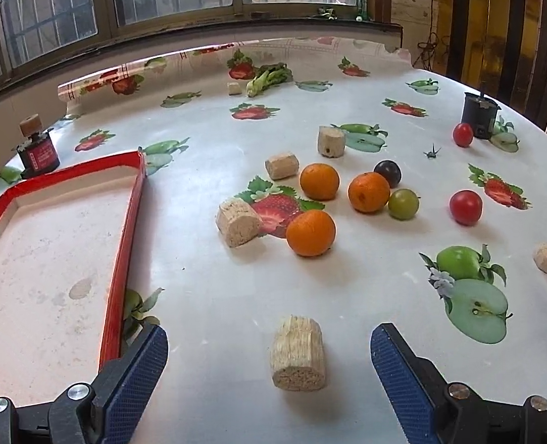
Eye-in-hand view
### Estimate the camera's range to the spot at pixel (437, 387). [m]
Around 0.068 m.

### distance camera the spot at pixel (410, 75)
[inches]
Maybe 26.3 in.

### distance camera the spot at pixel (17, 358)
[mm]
150 mm.

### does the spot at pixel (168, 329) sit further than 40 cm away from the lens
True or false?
false

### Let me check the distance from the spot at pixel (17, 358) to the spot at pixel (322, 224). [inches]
Roughly 9.7 in in a straight line.

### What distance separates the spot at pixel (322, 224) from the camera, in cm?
Roughly 21.3 cm from the viewpoint.

